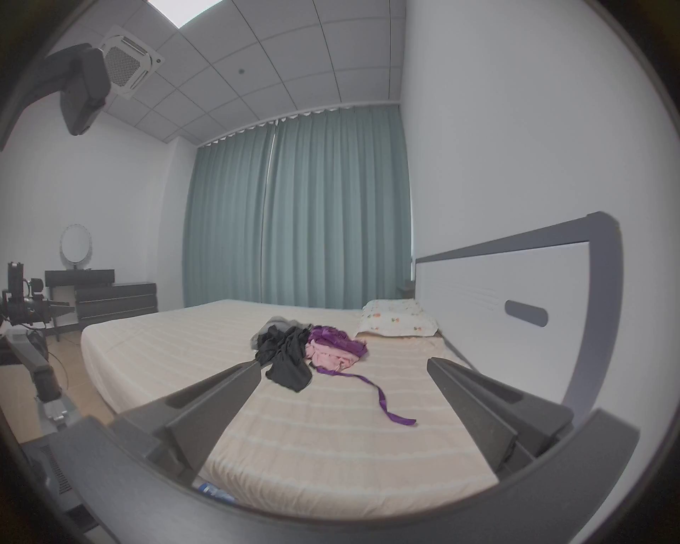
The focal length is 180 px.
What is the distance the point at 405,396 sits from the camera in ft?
1.47

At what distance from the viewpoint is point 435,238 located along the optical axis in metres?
1.06

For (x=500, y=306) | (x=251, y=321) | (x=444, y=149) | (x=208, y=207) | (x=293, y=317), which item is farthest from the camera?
(x=208, y=207)

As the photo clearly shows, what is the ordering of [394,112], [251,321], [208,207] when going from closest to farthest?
[251,321] < [394,112] < [208,207]

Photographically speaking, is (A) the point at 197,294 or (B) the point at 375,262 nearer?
(B) the point at 375,262

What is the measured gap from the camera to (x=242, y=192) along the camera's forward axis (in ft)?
7.05

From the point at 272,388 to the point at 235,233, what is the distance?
2222 mm

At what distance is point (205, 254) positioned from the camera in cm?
227.8

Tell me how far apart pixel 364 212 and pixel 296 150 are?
121.1 cm

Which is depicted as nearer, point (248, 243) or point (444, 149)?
point (444, 149)

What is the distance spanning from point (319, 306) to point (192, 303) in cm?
211.2

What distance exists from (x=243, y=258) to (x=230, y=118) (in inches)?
81.66

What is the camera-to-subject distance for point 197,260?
7.590 ft

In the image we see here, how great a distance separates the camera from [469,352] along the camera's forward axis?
55.3cm

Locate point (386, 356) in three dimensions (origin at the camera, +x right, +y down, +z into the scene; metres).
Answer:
(0.198, 0.349, 0.713)

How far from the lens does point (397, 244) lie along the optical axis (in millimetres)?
1855

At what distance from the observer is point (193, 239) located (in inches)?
91.45

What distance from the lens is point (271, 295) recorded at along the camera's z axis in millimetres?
2094

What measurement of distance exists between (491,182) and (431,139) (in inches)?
30.49

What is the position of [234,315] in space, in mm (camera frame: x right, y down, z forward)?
(-798, 325, 1267)

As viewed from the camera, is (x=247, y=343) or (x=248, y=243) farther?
(x=248, y=243)

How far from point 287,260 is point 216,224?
4.134 feet

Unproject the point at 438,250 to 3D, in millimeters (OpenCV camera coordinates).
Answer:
(587, -131, 1004)
